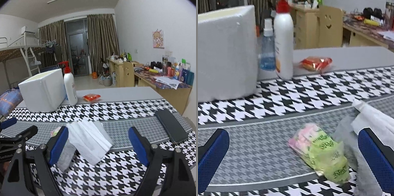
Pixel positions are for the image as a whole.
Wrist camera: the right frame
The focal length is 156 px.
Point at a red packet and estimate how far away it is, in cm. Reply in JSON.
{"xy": [316, 63], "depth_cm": 38.3}
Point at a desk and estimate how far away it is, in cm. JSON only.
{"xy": [267, 100], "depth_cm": 29.6}
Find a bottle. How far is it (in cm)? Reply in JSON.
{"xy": [283, 37], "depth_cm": 30.1}
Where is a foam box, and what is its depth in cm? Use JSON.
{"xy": [208, 54], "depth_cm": 23.1}
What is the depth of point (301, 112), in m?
0.269
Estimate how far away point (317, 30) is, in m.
1.454
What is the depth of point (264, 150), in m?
0.202
